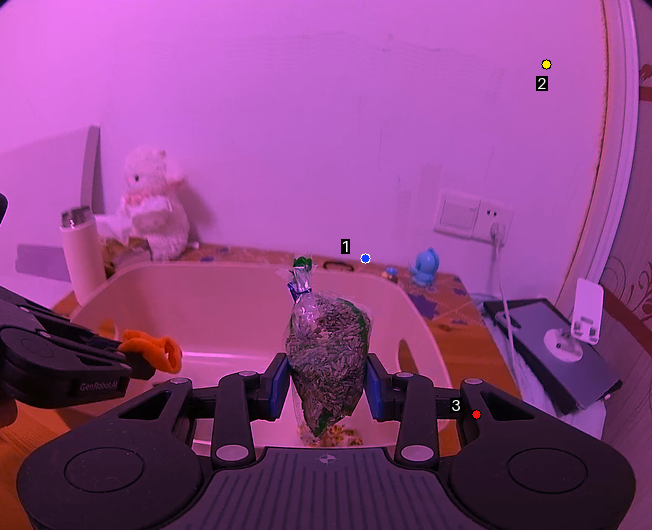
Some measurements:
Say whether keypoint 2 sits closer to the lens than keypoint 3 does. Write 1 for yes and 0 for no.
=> 0
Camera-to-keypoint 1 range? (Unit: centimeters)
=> ~65.3 centimeters.
